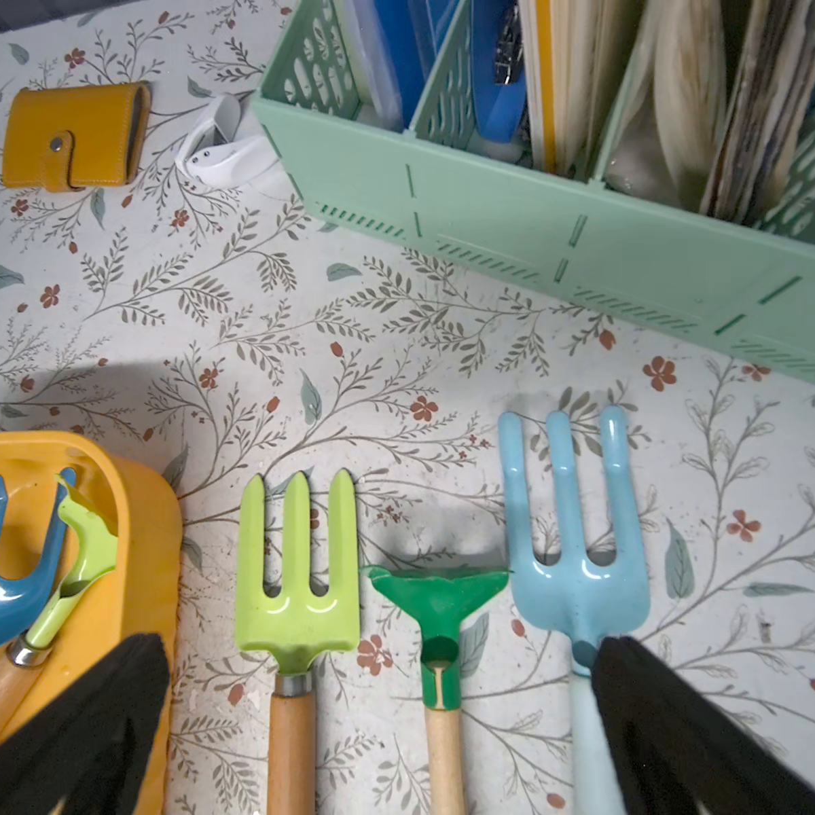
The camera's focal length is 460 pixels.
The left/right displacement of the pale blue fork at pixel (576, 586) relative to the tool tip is 3.7 in to the right.
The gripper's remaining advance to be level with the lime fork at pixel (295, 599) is 4.7 in.
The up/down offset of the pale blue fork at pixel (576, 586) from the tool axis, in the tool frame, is 3.6 in down.
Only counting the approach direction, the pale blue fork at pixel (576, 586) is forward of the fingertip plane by 4.1 in.
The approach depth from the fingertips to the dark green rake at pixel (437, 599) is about 4.3 in.
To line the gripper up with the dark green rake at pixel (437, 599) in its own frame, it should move 1.0 in to the right and 4.2 in down.
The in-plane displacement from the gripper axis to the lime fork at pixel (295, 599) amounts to 2.1 in to the left and 4.6 in down.
